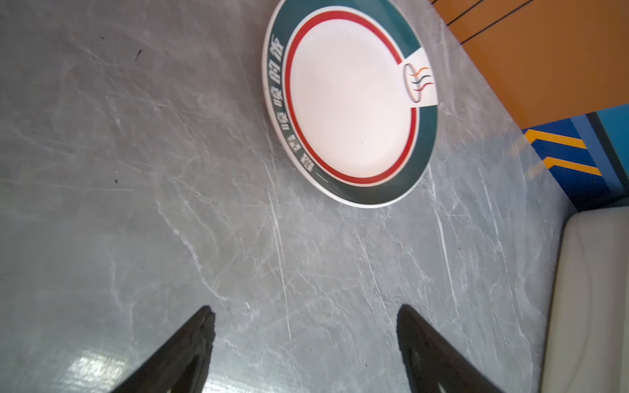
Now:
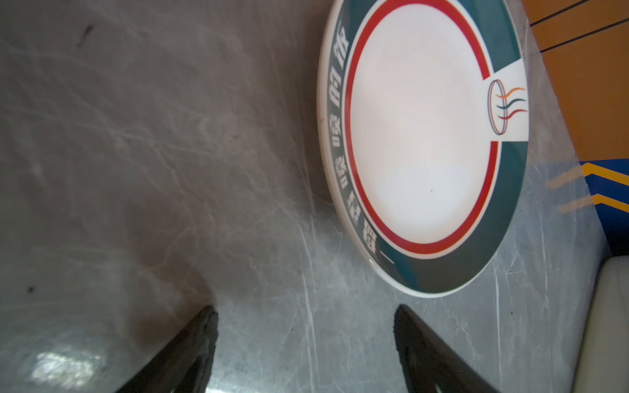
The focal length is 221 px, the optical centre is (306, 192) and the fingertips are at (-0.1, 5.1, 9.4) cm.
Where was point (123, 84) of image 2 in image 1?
[157, 78]
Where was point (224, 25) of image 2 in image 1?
[208, 43]
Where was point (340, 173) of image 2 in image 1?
[282, 121]
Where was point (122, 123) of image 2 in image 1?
[157, 98]
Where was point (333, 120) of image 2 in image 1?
[274, 90]
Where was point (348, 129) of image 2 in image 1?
[290, 99]
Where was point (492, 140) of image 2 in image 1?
[411, 107]
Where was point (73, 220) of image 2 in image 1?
[135, 147]
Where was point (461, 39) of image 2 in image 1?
[374, 39]
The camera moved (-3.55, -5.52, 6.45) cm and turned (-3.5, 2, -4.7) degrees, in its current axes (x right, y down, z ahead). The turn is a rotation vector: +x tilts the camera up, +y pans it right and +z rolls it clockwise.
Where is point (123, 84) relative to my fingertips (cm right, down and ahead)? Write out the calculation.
In image 1: (157, 78)
Lens distortion: small, but non-square pixels can throw off triangulation
Estimated depth ≈ 8.1 cm
Right of the camera ≈ -6.7 cm
Down from the camera ≈ -3.8 cm
Offset = (right, down, depth) - fingertips = (-6.7, -3.8, 8.1) - (-0.1, 5.1, 9.4) = (-6.6, -8.9, -1.3) cm
Would the fingertips close on that exact spot? no
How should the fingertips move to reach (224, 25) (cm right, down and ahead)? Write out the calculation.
In image 1: (208, 43)
Lens distortion: small, but non-square pixels can throw off triangulation
Estimated depth ≈ 9.6 cm
Right of the camera ≈ -3.6 cm
Down from the camera ≈ -6.8 cm
Offset = (right, down, depth) - fingertips = (-3.6, -6.8, 9.6) - (-0.1, 5.1, 9.4) = (-3.5, -11.9, 0.2) cm
Would the fingertips close on that exact spot? no
